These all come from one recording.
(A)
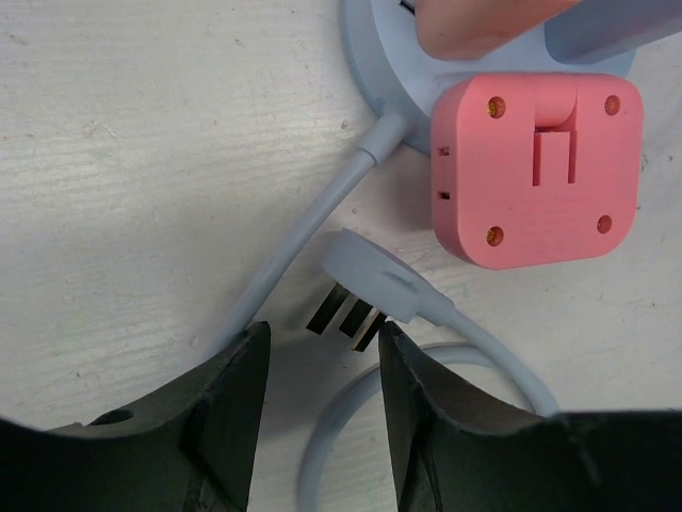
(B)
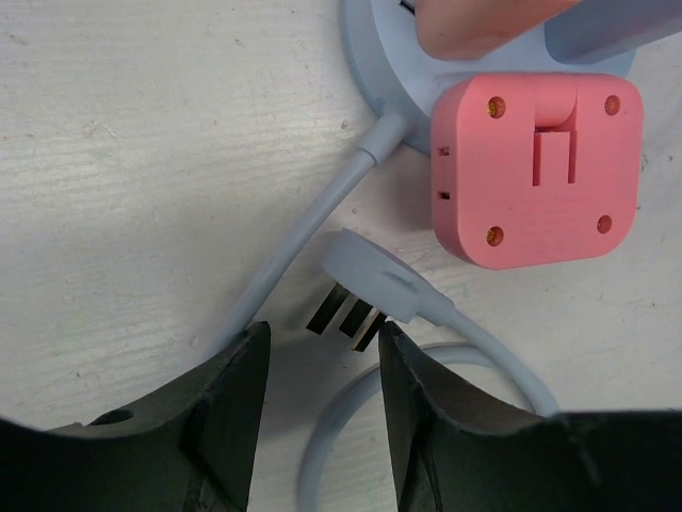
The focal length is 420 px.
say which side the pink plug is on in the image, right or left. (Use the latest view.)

right

